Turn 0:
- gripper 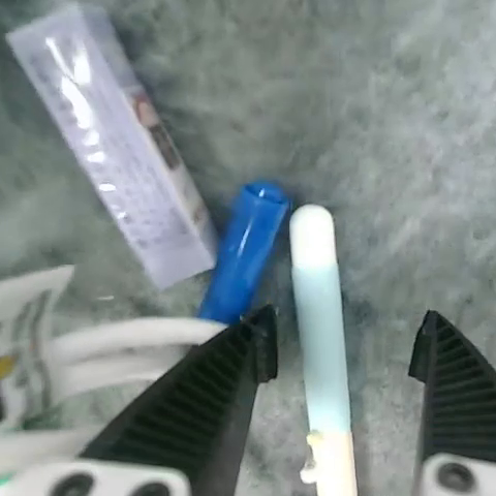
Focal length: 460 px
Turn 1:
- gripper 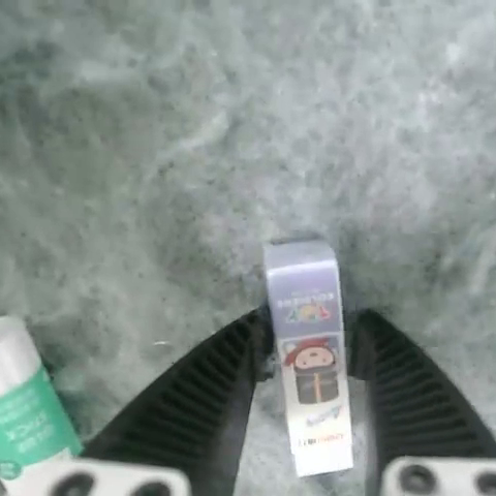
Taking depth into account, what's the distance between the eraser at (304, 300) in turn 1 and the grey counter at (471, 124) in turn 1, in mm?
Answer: approx. 56 mm
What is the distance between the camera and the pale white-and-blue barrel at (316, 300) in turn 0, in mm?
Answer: approx. 119 mm
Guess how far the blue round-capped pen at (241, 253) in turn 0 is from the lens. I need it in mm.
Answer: approx. 113 mm
